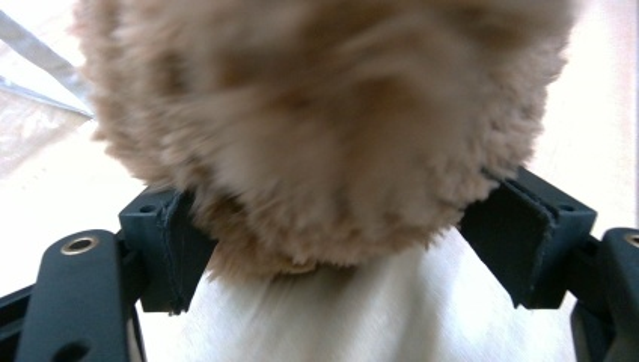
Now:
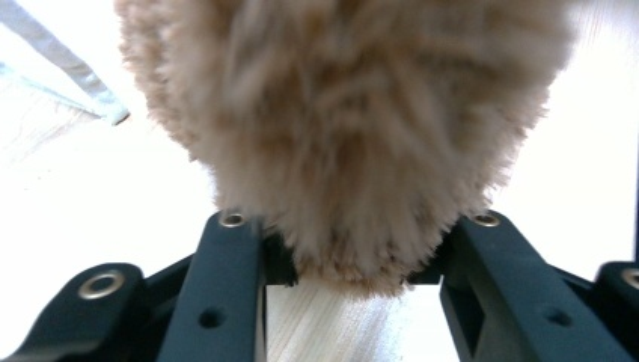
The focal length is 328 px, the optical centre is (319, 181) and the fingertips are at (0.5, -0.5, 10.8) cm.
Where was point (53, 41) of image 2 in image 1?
[33, 40]
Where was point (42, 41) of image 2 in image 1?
[23, 42]
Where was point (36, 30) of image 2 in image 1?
[15, 31]
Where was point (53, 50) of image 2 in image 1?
[34, 50]
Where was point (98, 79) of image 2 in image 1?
[83, 79]
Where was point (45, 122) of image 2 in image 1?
[43, 129]
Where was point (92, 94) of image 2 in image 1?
[79, 94]
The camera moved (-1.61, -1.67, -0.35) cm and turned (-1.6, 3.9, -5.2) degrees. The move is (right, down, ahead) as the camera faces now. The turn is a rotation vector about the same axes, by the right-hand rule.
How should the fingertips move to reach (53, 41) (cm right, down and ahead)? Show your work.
In image 1: (33, 40)
Lens distortion: small
Without the rotation = (33, 40) rotated by (1.6, -3.9, 5.2) degrees = (3, -9)
Parallax in x = 3 - 53 = -50 px
Pixels from centre = 3 - 319 = -316 px
Depth = (focal length × move right - pixels from centre × move ahead) / parallax = (328 × (-1.61) - (-316) × (-0.35)) / (-50) = (-528.08 - 110.6) / (-50) = -638.68 / (-50) = 12.8 cm
Right of the camera = (x - centre x) × depth / focal length = (53 - 319) × 12.8 / 328 = -10.4 cm
Down from the camera = (y - centre y) × depth / focal length = (41 - 181) × 12.8 / 328 = -5.5 cm
Offset = (right, down, depth) - fingertips = (-10.4, -5.5, 12.8) - (0.5, -0.5, 10.8) = (-10.9, -5.0, 2.0) cm
Between the fingers? no
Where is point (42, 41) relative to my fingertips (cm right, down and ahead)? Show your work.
In image 1: (23, 42)
Lens distortion: small
Without the rotation = (23, 42) rotated by (1.6, -3.9, 5.2) degrees = (-9, -8)
Parallax in x = -9 - 42 = -51 px
Pixels from centre = -9 - 319 = -328 px
Depth = (focal length × move right - pixels from centre × move ahead) / parallax = (328 × (-1.61) - (-328) × (-0.35)) / (-51) = (-528.08 - 114.8) / (-51) = -642.88 / (-51) = 12.6 cm
Right of the camera = (x - centre x) × depth / focal length = (42 - 319) × 12.6 / 328 = -10.6 cm
Down from the camera = (y - centre y) × depth / focal length = (41 - 181) × 12.6 / 328 = -5.4 cm
Offset = (right, down, depth) - fingertips = (-10.6, -5.4, 12.6) - (0.5, -0.5, 10.8) = (-11.1, -4.9, 1.8) cm
Between the fingers? no
